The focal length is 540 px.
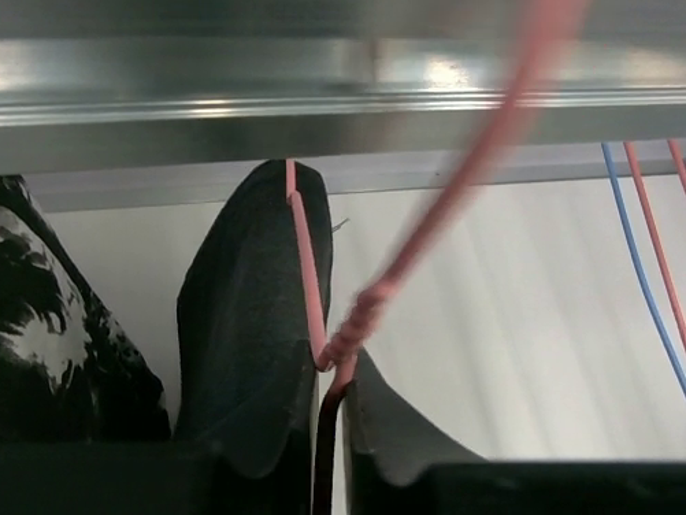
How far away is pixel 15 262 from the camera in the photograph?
253mm

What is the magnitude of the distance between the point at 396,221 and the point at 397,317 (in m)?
0.120

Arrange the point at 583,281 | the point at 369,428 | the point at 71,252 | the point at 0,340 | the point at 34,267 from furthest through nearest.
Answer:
1. the point at 583,281
2. the point at 71,252
3. the point at 34,267
4. the point at 0,340
5. the point at 369,428

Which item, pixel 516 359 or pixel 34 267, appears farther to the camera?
pixel 516 359

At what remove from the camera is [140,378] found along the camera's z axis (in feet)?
1.296

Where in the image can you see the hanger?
[304, 258]

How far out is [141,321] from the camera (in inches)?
20.28

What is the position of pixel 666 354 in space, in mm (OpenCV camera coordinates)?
(382, 115, 634)

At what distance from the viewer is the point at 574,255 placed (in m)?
0.667

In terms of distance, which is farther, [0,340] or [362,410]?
[0,340]

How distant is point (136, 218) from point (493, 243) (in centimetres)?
41.0

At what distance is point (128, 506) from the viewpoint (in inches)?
1.20

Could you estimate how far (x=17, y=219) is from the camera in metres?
0.268

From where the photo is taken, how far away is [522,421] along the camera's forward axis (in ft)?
1.826

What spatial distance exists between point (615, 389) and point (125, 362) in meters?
0.518

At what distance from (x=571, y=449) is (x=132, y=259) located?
0.498m

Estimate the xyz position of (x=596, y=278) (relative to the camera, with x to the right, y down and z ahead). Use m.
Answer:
(0.309, 0.026, 0.660)

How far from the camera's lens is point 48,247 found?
288 millimetres
